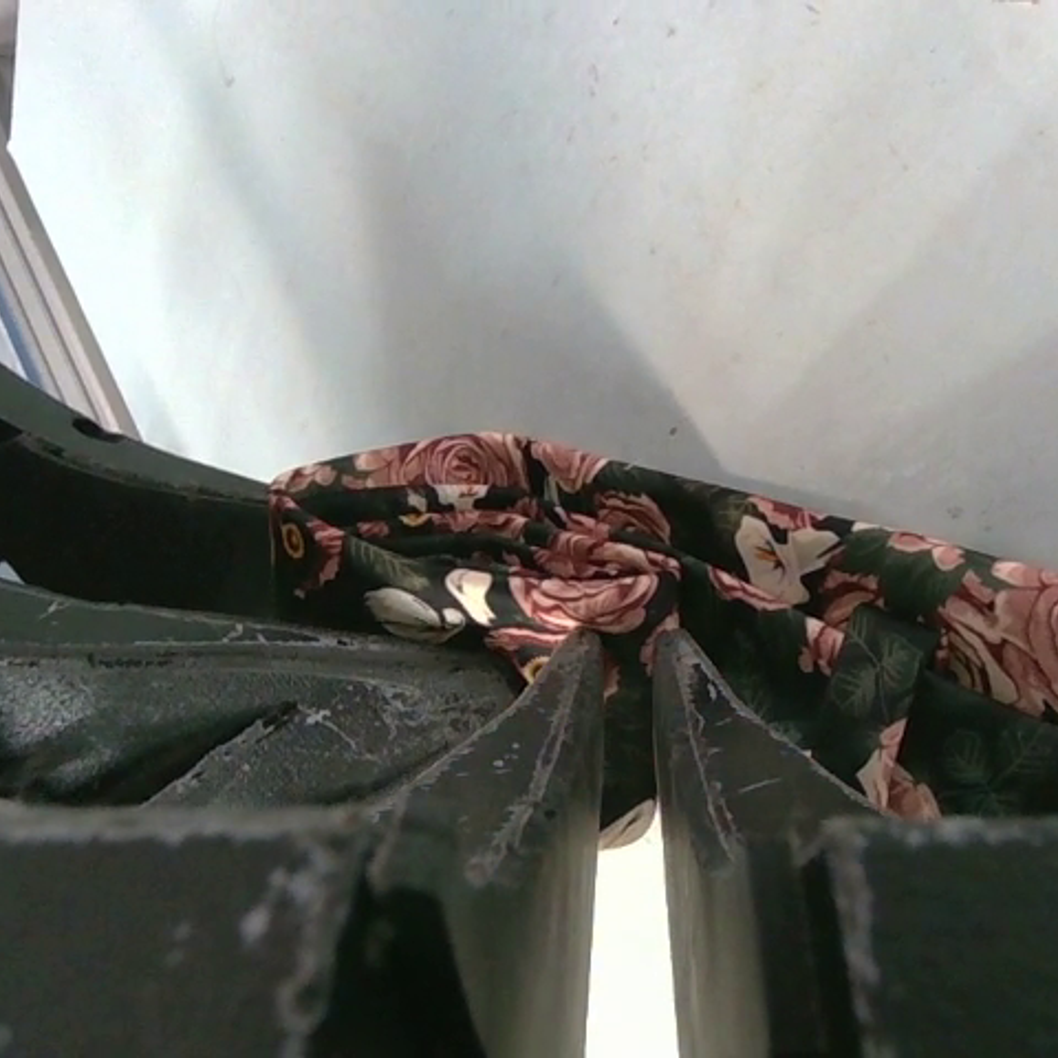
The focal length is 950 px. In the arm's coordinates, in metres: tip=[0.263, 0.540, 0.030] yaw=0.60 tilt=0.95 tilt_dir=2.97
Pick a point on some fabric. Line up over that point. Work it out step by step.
Fabric: at (995, 688)
Going straight down, the gripper lands at: (624, 644)
Offset right in the image ≈ 0.054 m
Offset up in the image ≈ 0.007 m (measured in the arm's xy plane; from this camera angle, the point appears below the landing spot)
Image right, in the arm's axes = (cos(yaw), sin(yaw)) = (cos(0.60), sin(0.60)) = (0.825, 0.565)
Image up, in the arm's axes = (-sin(yaw), cos(yaw)) = (-0.565, 0.825)
Move = offset right × image right + offset up × image up = 0.054 × (0.825, 0.565) + 0.007 × (-0.565, 0.825) = (0.041, 0.036) m
Target = tip + move = (0.263, 0.540) + (0.041, 0.036) = (0.304, 0.576) m
Distance to move = √(0.041² + 0.036²) = 0.055 m
Already lined up (within 0.02 m)? 0.055 ≥ 0.02, so no
